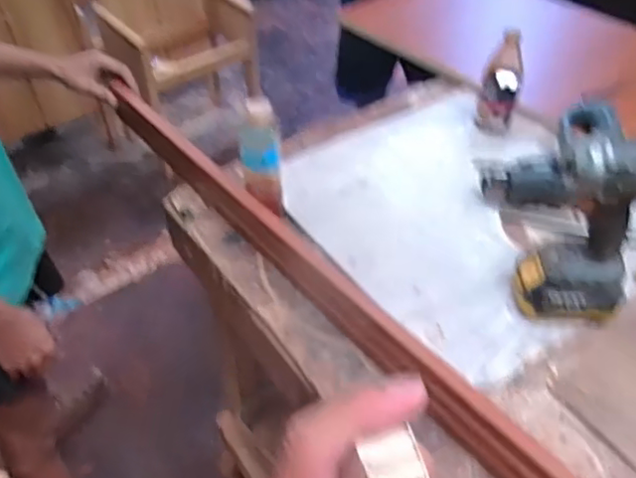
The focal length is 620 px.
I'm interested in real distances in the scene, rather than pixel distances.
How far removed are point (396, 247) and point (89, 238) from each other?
162.9 cm

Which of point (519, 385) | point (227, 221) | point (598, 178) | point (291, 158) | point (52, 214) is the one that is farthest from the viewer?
point (52, 214)

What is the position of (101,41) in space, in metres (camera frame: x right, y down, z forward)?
(-0.795, -0.728, 2.257)

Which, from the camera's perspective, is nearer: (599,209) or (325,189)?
(599,209)

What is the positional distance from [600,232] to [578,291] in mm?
81

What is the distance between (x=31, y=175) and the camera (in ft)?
7.385

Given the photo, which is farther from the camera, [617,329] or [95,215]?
[95,215]

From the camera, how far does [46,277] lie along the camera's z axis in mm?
1095

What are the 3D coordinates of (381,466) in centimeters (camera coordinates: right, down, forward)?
(2.1, 7.5, 20.6)

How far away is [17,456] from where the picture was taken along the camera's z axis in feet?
3.480

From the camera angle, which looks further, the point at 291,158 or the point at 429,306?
the point at 291,158

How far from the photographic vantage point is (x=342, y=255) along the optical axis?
85.9 centimetres

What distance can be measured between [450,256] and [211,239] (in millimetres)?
331

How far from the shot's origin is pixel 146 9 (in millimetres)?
2250

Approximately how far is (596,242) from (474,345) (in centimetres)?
18.0

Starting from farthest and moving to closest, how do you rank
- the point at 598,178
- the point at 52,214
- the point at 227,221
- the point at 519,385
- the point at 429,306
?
the point at 52,214, the point at 227,221, the point at 429,306, the point at 519,385, the point at 598,178

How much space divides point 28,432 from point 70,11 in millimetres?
1444

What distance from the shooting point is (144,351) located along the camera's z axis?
187.7 centimetres

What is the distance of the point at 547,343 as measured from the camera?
757 mm

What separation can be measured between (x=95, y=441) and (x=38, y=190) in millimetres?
1003

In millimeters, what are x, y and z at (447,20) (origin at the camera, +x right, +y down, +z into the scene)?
(295, -498, 1428)

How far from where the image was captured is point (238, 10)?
2190 mm

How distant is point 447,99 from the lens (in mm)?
1138
